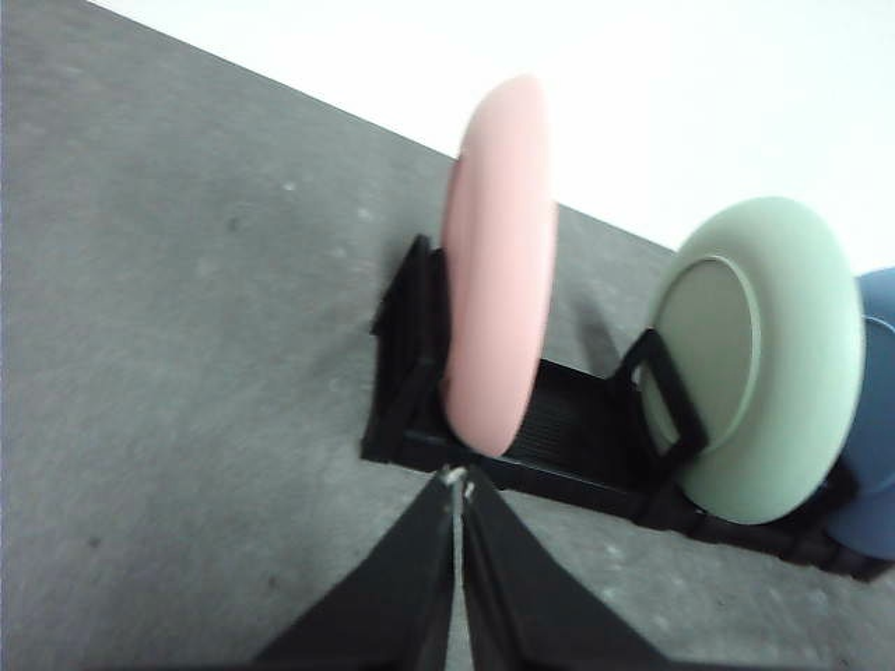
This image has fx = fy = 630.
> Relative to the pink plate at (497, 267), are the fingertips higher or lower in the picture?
In the picture, the fingertips appear lower than the pink plate at (497, 267).
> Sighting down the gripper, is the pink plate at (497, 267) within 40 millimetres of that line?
yes
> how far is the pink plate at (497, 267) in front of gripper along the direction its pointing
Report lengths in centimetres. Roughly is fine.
15 centimetres more.
